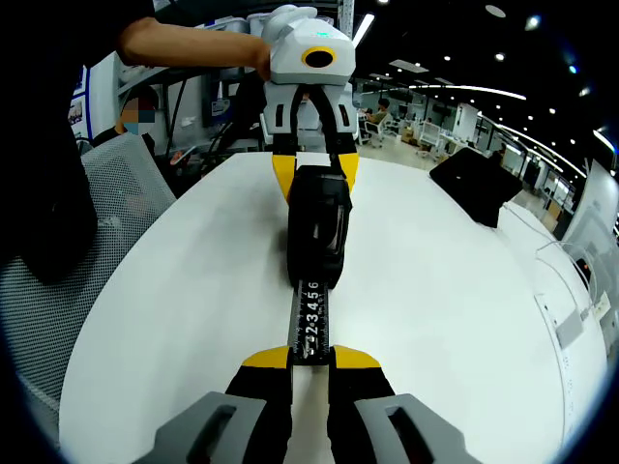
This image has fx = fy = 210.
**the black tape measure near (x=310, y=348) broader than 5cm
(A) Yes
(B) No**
(B)

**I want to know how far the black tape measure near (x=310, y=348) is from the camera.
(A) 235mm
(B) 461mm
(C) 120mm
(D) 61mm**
(C)

